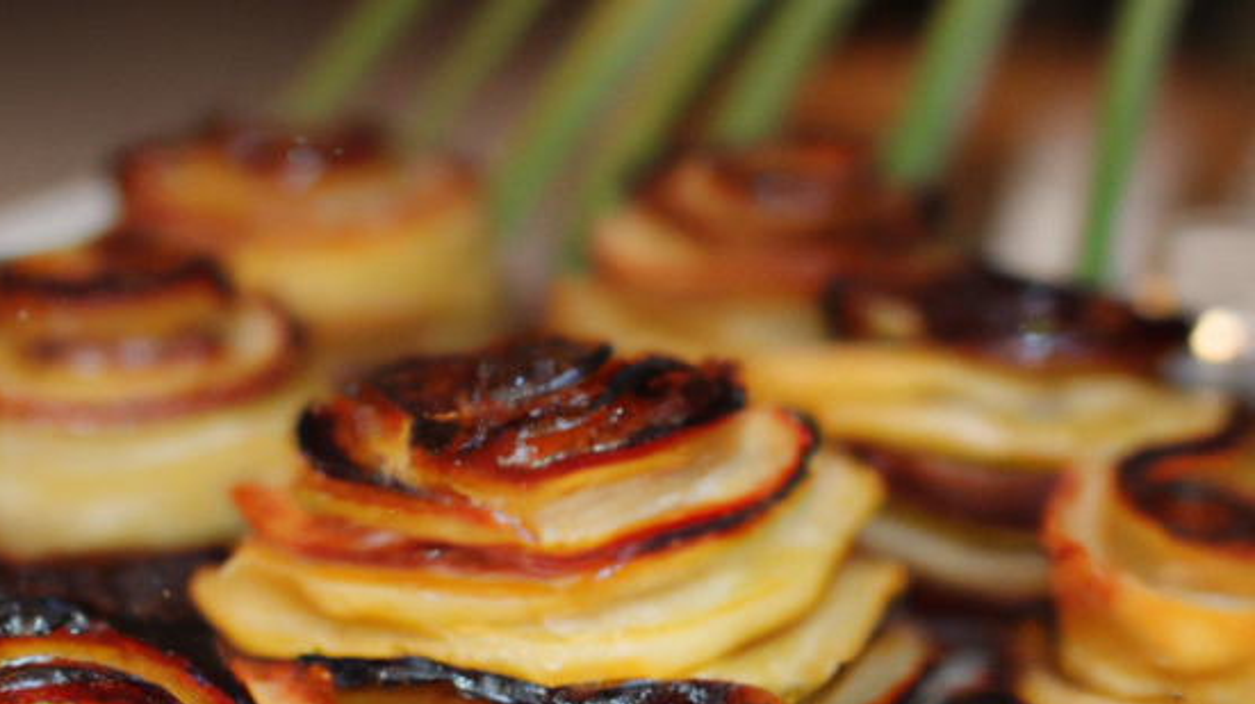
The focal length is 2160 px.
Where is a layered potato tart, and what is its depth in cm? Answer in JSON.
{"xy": [568, 563], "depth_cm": 19.0}
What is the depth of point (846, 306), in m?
0.258
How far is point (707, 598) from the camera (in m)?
0.195
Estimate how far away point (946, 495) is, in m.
0.236
